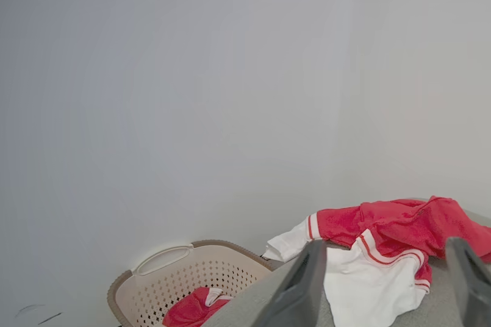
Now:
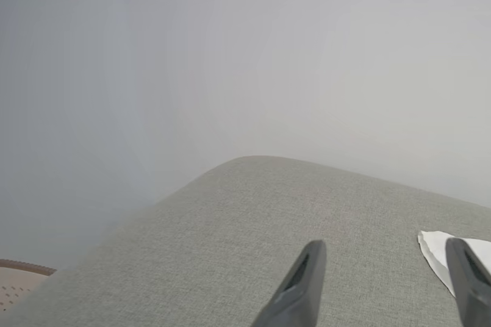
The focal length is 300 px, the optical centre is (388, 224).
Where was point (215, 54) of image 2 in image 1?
[403, 113]
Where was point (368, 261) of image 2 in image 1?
out of view
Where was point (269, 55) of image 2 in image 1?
[448, 117]
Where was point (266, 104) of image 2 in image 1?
[434, 155]
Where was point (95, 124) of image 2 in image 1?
[305, 157]
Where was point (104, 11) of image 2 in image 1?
[331, 77]
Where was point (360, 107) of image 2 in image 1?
out of view
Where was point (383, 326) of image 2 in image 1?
out of view
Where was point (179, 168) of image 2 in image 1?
[350, 197]
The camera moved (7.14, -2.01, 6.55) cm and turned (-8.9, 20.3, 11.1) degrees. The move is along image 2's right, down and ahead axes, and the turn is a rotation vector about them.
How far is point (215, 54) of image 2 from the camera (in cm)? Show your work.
In image 1: (403, 113)
Lens distortion: too large to triangulate
Estimated depth: about 59.6 cm
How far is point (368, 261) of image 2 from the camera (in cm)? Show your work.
In image 1: out of view, so can't triangulate
Estimated depth: about 31.9 cm
